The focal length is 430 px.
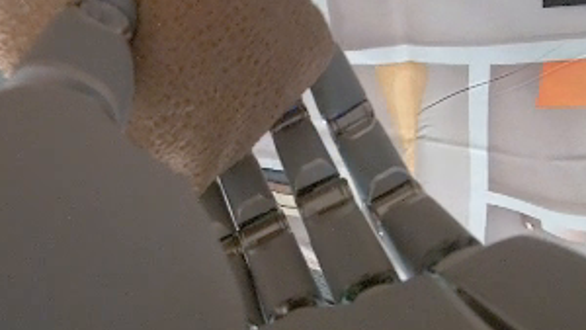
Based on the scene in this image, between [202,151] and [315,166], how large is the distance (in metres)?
0.03

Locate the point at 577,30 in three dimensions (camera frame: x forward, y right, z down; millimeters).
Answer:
(418, 237, -103)

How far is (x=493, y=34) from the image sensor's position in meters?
0.44

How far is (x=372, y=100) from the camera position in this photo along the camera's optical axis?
538 millimetres

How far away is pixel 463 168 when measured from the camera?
526mm

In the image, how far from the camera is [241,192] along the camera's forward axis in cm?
13.7

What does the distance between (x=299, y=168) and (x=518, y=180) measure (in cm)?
43.5

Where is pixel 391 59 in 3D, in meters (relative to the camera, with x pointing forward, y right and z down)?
(0.498, 0.102, -0.102)

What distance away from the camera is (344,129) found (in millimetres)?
131

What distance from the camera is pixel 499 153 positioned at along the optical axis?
1.623 feet

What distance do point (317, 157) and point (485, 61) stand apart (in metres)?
0.38

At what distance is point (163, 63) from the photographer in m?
0.12

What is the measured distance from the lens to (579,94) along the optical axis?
1.434 ft

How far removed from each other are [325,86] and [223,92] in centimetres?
3.2

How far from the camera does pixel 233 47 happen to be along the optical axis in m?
0.12

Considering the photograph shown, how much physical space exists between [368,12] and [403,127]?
13.1cm

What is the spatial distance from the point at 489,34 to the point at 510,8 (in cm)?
2.4

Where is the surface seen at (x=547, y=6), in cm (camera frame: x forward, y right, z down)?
(42.0, 21.4, -12.3)
